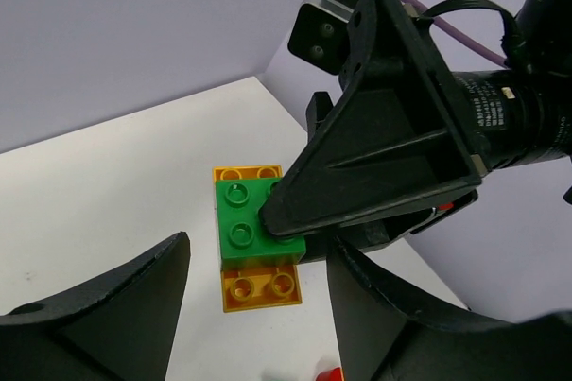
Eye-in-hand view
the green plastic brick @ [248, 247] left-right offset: left 0.2 centimetres
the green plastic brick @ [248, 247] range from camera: 13.4 centimetres
